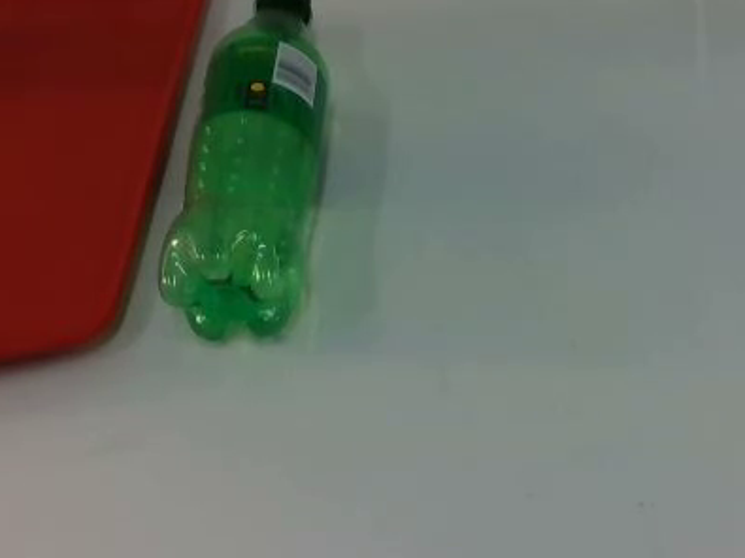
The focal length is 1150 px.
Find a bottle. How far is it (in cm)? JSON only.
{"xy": [232, 270], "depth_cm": 48.7}
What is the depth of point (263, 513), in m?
0.455
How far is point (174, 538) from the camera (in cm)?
44.9
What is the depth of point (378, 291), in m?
0.533
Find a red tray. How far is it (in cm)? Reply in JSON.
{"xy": [17, 157], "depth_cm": 59.9}
